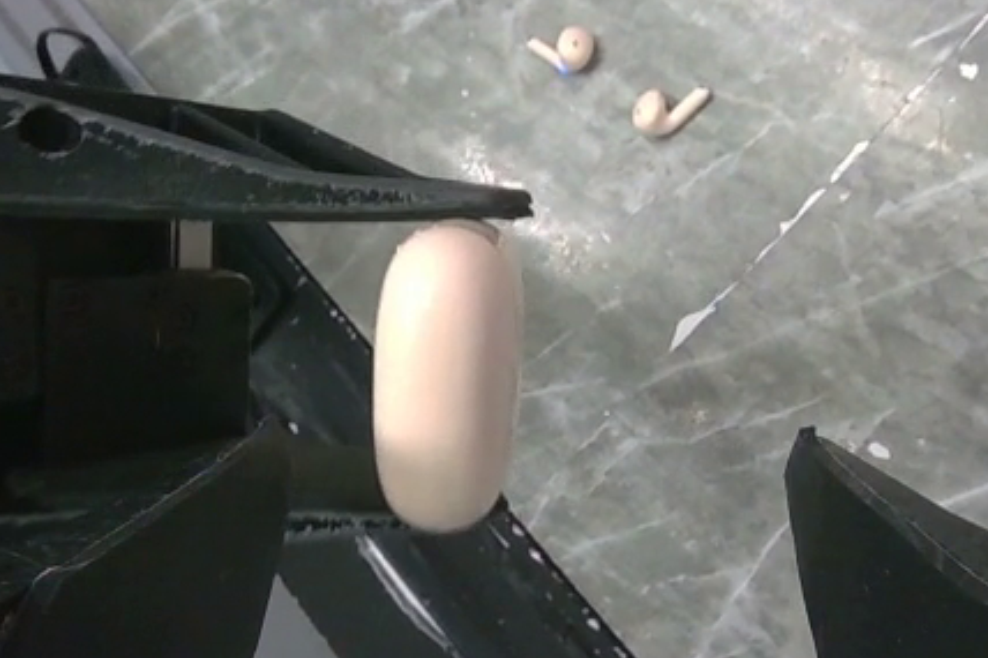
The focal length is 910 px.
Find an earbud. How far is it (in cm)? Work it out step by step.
Location: (654, 121)
Edge pixels: (633, 115), (695, 112)
Size in pixels = √((695 − 633)² + (115 − 112)²) = 62 px
Real size ≈ 2.5 cm
Distance = focal length × real size / size in pixels = 910 × 2.5 / 62 = 36.7 cm
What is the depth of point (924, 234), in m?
0.334
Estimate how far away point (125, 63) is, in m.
0.491
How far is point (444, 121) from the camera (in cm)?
41.5
